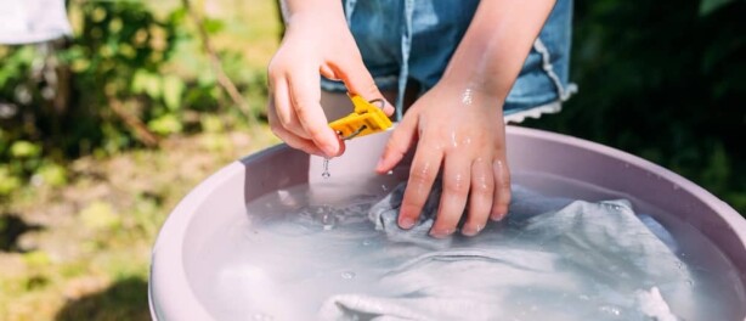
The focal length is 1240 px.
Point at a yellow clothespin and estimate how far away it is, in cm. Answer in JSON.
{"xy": [361, 119], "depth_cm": 118.2}
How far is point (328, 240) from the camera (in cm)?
125.0
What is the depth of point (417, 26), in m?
1.380
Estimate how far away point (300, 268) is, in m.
1.190
